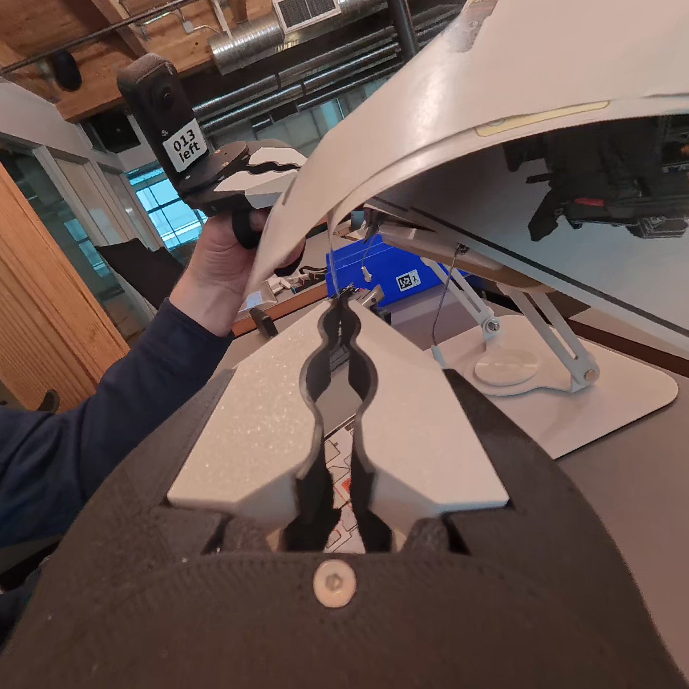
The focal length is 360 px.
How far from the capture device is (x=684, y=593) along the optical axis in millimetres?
185

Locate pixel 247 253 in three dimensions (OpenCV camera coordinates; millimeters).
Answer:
(-97, -92, 351)

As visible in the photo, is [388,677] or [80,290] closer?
[388,677]

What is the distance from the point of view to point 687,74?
0.255ft

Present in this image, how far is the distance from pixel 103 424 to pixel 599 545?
17.70 inches

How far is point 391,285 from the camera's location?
67.0 cm

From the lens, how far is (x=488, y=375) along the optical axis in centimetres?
37.0

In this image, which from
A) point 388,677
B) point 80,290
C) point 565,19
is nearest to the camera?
point 388,677

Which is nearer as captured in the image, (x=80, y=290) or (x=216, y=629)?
(x=216, y=629)

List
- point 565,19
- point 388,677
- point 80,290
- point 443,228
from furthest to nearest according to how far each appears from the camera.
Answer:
point 80,290, point 443,228, point 565,19, point 388,677

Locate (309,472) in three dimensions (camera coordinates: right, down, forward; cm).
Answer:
(-0.7, 2.5, 7.1)

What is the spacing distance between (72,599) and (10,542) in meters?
0.467

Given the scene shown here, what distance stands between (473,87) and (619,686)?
126 millimetres

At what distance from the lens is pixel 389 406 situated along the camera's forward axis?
84mm

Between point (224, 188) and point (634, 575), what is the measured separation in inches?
14.28

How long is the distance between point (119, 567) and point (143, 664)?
0.054 ft

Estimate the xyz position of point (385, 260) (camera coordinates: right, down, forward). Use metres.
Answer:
(0.072, -0.155, 0.642)

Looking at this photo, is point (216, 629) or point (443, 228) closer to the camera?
point (216, 629)

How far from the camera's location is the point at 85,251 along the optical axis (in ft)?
13.239

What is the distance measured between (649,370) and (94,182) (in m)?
5.936

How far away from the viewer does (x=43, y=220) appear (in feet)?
11.899

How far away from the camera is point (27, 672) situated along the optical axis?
45 mm

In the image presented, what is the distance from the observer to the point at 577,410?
0.301m
